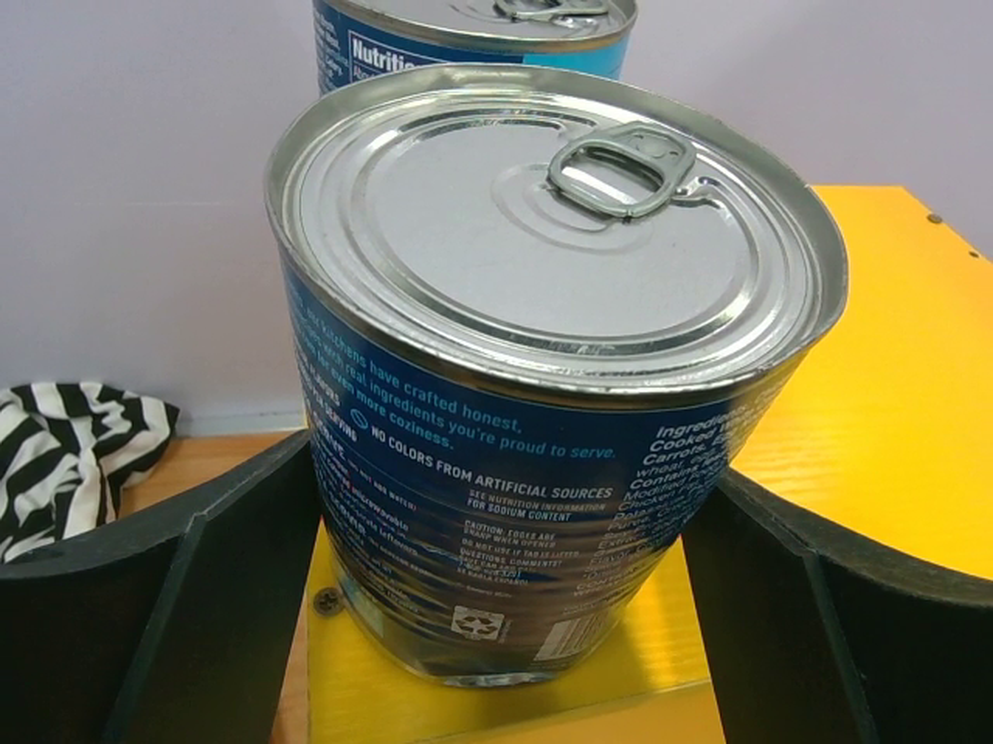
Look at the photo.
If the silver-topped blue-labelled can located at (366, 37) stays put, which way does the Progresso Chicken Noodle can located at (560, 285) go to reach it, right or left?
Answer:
left
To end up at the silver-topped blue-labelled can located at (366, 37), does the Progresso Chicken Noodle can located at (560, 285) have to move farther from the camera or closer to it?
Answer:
farther
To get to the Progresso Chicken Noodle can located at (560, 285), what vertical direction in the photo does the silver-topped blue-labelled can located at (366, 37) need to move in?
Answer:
down
